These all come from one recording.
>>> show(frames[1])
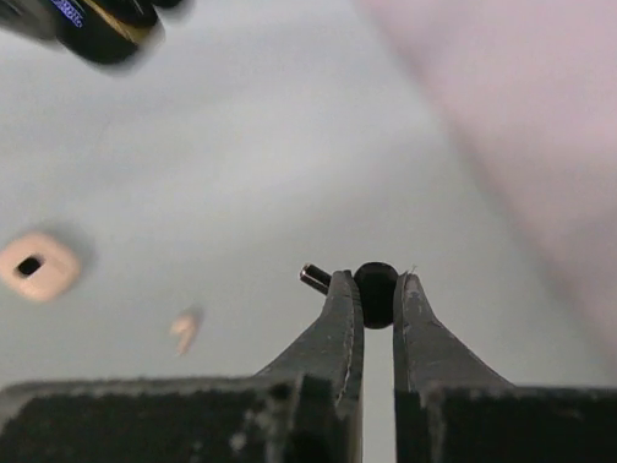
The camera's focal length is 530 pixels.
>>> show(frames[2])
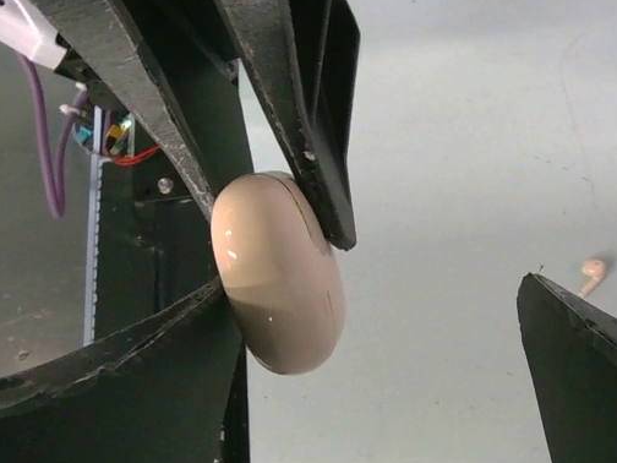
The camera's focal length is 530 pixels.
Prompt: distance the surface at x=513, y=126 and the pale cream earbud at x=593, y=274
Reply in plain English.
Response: ~145 millimeters

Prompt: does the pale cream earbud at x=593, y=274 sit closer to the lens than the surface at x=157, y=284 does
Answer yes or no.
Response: Yes.

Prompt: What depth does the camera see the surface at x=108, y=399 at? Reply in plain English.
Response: The surface at x=108, y=399 sits about 79 millimeters away.

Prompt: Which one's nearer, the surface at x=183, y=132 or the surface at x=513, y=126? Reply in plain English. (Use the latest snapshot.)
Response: The nearer one is the surface at x=183, y=132.

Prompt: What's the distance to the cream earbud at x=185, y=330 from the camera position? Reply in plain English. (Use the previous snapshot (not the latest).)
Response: It's roughly 459 millimeters from the lens.

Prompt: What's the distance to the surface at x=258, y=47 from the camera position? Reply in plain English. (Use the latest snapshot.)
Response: Looks like 132 millimeters.

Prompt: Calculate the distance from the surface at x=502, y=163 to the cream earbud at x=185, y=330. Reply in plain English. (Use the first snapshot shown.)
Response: Around 417 millimeters.

